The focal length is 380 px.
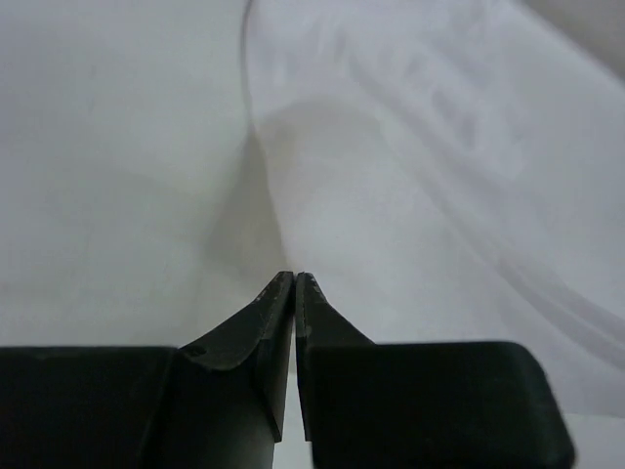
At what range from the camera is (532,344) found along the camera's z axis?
36.9 cm

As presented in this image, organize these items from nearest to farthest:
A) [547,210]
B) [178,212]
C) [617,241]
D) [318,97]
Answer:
[178,212]
[318,97]
[547,210]
[617,241]

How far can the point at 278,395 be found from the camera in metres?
0.113

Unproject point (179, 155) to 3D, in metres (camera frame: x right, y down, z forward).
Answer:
(-0.086, -0.058, 0.260)

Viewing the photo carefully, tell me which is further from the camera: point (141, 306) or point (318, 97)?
point (318, 97)

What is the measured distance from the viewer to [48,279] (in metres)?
0.213

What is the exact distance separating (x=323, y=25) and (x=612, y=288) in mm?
441

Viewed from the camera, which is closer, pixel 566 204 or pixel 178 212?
pixel 178 212

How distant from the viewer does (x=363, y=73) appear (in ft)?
1.145

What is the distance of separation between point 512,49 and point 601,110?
0.178m

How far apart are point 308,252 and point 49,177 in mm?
173

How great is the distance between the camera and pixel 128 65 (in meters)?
0.258

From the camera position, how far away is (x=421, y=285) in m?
0.325

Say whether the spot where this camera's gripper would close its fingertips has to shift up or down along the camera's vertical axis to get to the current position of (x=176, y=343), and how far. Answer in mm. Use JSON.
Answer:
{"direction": "down", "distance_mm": 47}

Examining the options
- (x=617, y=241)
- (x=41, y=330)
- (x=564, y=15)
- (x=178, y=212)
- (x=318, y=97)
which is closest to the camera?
(x=41, y=330)

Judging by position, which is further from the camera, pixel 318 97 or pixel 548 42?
pixel 548 42

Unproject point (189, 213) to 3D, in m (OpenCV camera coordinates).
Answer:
(-0.077, -0.018, 0.255)

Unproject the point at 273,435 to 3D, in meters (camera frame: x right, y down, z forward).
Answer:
(-0.008, 0.052, 0.101)

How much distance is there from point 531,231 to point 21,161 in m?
0.449

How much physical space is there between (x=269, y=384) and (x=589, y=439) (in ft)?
1.432

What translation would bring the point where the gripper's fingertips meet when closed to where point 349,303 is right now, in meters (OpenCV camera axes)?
(0.038, 0.032, 0.142)

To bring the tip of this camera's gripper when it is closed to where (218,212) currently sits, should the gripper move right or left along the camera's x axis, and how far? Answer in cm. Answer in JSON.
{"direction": "left", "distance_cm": 5.5}

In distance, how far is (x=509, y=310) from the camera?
364 millimetres

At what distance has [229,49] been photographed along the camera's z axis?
11.61 inches

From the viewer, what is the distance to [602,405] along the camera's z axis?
39.3cm

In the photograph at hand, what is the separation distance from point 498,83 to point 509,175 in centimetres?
11.5

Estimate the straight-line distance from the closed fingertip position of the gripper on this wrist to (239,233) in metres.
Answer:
0.126
